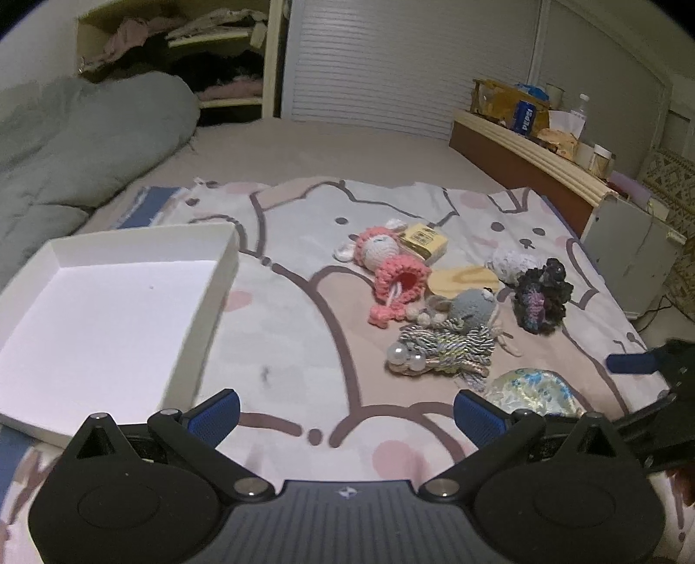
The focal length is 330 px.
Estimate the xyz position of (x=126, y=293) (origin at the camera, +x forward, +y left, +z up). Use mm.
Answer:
(302, 250, 27)

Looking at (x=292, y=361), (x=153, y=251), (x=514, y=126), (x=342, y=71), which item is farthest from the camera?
(x=342, y=71)

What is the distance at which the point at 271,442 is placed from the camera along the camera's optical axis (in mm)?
217

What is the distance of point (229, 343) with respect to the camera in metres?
0.28

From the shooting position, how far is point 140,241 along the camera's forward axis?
1.070 ft

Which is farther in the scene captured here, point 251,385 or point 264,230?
point 264,230

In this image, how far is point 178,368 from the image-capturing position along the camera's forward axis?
197 millimetres

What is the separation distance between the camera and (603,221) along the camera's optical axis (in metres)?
0.42

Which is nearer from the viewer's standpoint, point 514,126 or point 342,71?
point 514,126

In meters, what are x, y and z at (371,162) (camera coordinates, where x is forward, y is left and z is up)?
(0.696, -0.050, 0.359)

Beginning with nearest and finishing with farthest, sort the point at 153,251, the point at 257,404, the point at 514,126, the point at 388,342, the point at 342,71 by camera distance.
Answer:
the point at 257,404 → the point at 388,342 → the point at 153,251 → the point at 514,126 → the point at 342,71

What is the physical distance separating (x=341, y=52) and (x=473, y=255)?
0.90 meters

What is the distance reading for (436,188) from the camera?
1.815 feet

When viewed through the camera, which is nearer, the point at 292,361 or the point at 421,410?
the point at 421,410

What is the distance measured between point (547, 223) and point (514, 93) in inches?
23.02

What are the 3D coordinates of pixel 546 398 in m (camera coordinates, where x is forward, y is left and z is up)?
(0.227, -0.162, -0.067)

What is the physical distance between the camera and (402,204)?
52.0cm

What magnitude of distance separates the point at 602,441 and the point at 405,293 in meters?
0.28

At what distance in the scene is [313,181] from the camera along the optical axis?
53.4 cm

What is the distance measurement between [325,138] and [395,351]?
30.76 inches

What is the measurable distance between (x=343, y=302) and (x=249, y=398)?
0.14 meters

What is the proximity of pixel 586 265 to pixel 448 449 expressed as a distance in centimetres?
40.3

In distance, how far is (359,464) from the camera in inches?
8.34
